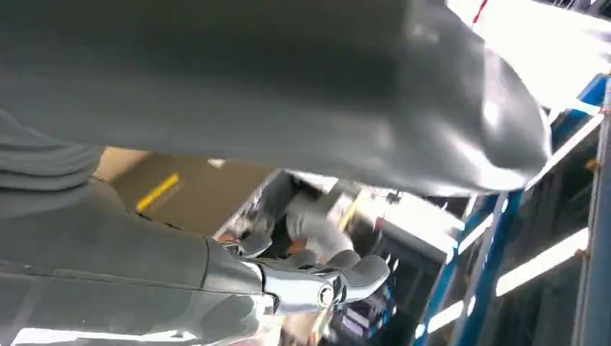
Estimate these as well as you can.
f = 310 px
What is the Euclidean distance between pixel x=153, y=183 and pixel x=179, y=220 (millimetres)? My estimate is 105 mm.
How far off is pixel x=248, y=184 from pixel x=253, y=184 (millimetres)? I get 8 mm.
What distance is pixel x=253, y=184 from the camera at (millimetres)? It's roughly 441 mm from the lens.
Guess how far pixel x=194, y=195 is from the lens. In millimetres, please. 447 mm or so.
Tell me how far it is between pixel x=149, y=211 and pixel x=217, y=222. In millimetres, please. approx 114 mm
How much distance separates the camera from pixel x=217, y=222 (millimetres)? I'd say 401 mm.
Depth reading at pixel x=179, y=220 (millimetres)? Close to 417 mm.
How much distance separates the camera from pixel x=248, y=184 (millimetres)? Roughly 443 mm from the viewpoint.
